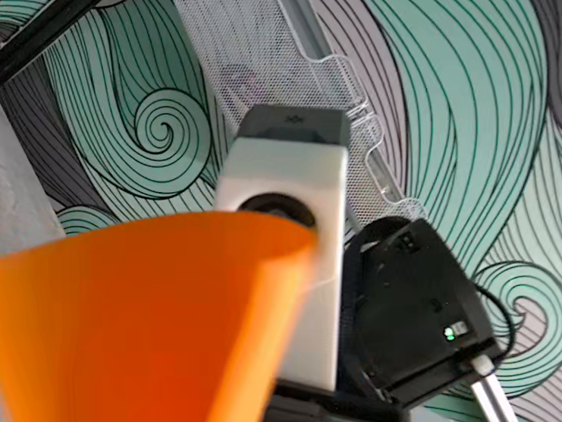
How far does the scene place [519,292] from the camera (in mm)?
753

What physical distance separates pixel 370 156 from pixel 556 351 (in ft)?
1.135

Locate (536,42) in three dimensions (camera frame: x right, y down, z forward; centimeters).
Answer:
(28.4, -17.6, 75.0)

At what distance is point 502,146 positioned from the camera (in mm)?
753

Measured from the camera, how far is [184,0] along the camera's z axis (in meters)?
0.682

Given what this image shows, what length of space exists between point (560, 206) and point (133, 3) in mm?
613

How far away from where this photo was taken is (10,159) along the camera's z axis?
656 mm

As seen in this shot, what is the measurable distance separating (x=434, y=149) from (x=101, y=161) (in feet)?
1.513

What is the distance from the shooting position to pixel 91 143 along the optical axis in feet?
2.524

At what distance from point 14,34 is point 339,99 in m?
0.483

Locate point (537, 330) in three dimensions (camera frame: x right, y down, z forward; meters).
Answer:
(0.316, 0.152, 0.754)

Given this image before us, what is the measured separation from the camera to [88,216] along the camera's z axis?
769 millimetres

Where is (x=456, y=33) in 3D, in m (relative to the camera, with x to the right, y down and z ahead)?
(0.198, -0.194, 0.753)

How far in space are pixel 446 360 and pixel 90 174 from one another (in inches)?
25.92

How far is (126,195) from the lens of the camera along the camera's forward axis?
76.9 cm

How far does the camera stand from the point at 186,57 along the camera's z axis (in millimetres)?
764

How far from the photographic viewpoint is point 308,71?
0.683 m
